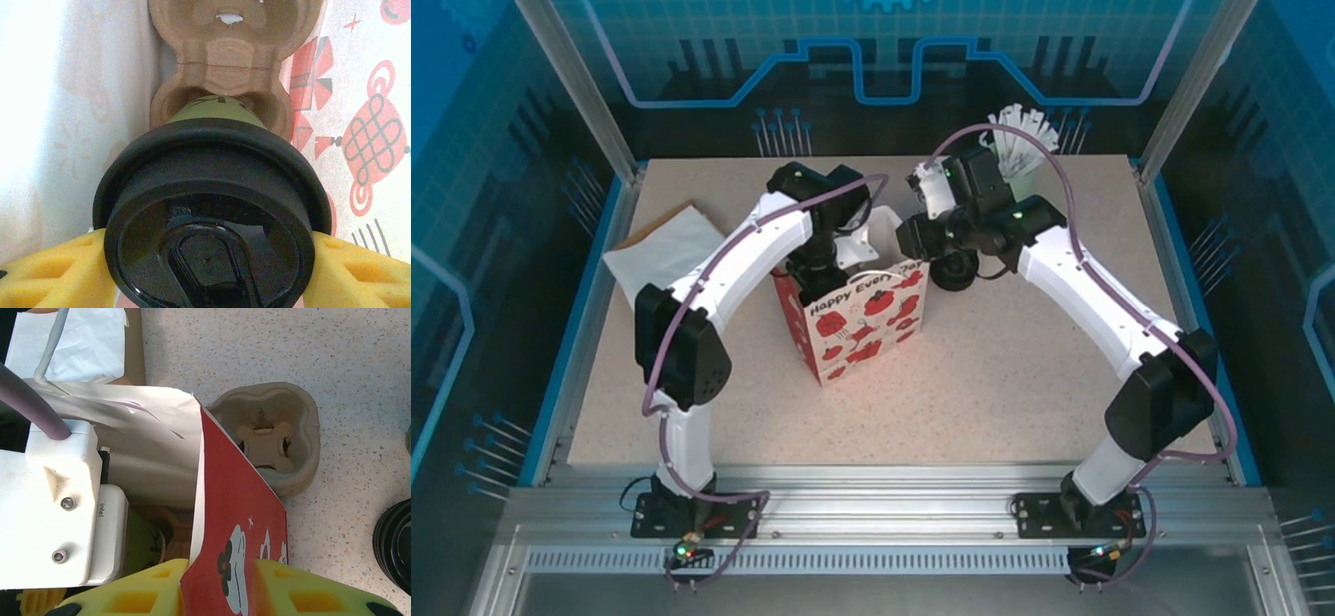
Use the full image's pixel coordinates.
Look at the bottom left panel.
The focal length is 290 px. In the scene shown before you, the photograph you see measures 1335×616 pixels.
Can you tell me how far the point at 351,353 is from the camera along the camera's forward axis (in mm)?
353

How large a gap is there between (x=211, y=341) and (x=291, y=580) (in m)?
0.419

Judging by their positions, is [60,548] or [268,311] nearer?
[60,548]

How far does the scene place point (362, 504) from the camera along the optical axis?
29.7 centimetres

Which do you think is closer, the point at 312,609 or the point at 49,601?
the point at 312,609

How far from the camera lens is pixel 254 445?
30.5 centimetres

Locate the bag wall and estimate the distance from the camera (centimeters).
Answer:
(234, 507), 11.3 centimeters

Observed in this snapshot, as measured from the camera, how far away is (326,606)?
67 mm

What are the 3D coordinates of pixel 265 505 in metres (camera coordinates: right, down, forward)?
(0.037, 0.026, 0.175)

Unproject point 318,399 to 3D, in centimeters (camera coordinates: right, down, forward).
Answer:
(13.9, -7.7, 34.9)

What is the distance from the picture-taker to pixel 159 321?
482mm

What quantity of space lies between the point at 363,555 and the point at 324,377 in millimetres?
214

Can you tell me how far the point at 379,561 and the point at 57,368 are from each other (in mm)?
488

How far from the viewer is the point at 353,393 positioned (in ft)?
1.105

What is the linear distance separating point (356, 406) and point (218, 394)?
0.174 meters

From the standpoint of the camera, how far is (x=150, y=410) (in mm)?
113

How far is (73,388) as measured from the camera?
0.359 ft
